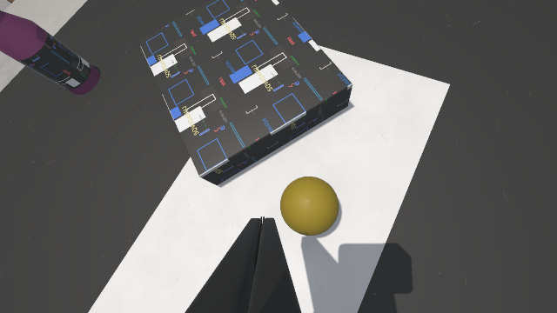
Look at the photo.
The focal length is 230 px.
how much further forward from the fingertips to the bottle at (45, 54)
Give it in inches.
Around 7.9 in.

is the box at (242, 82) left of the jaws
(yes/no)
Yes.

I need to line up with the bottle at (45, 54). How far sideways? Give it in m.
0.297 m to the left.

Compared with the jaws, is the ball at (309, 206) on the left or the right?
Right.

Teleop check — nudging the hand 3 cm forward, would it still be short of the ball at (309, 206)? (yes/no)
Yes.

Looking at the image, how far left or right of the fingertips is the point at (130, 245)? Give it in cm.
16.6 cm to the left.

